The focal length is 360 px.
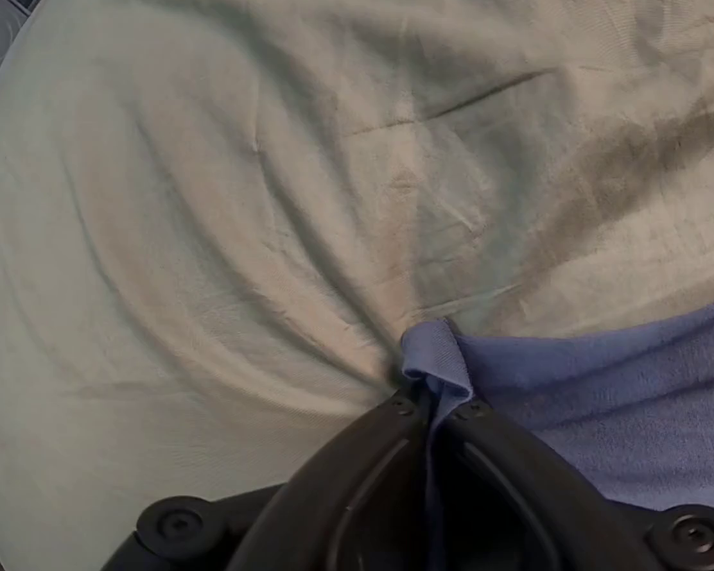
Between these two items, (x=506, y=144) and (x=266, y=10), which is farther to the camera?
(x=266, y=10)

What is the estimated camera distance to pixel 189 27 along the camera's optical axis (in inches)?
5.47

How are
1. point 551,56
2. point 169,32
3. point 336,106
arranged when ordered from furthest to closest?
1. point 169,32
2. point 336,106
3. point 551,56

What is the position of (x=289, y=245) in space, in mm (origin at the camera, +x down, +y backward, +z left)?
(-11, -107, 20)

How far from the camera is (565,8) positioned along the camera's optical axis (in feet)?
0.260

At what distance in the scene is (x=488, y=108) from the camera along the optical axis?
0.085 metres

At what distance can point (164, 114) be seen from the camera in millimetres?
132

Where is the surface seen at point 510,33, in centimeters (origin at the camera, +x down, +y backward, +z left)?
(-7.6, -8.4, -4.3)

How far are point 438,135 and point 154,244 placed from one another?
0.105 meters

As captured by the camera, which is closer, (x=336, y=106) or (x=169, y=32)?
(x=336, y=106)

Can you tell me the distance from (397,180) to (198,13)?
5.79 inches

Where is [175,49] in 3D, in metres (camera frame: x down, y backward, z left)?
(-0.104, -0.139, 0.094)

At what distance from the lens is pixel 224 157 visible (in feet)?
0.376

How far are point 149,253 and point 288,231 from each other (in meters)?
0.059

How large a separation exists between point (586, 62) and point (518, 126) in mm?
32

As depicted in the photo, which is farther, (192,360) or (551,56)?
(192,360)

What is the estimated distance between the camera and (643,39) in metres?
0.070

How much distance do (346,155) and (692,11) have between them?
0.133 m

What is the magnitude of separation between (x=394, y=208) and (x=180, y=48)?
137 mm

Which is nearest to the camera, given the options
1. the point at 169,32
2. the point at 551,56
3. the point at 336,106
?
the point at 551,56

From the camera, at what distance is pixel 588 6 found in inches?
3.01

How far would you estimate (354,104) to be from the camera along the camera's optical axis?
0.325ft

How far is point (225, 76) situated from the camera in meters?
0.121
